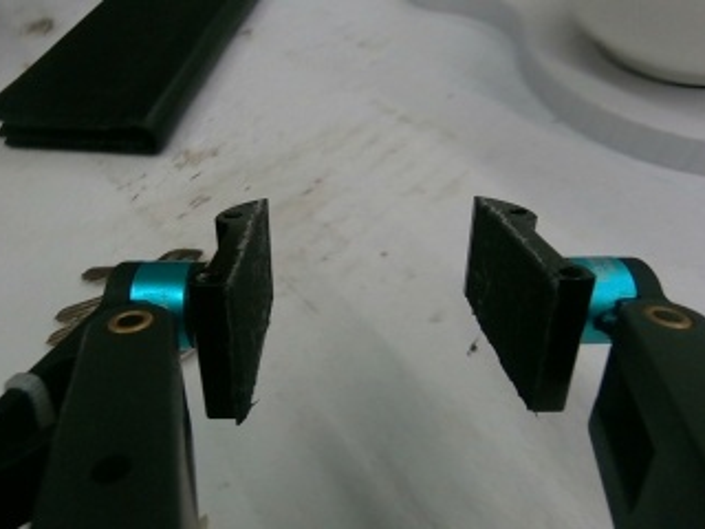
Operator: Pixel column 117, row 62 is how far from the camera?
Robot: 24.2 cm
Operator: what is distance of pixel column 631, row 311 to the camera
Robot: 7.8 cm
Operator: i need the depth for pixel column 580, row 126
Robot: 20.7 cm
Operator: If I drew a straight line from pixel column 580, row 168 to pixel column 23, row 397, how long would it be?
Robot: 19.7 cm
Operator: Depth reading at pixel column 580, row 168?
Robot: 19.4 cm
Operator: Quick one: depth of pixel column 23, row 397?
Robot: 6.6 cm
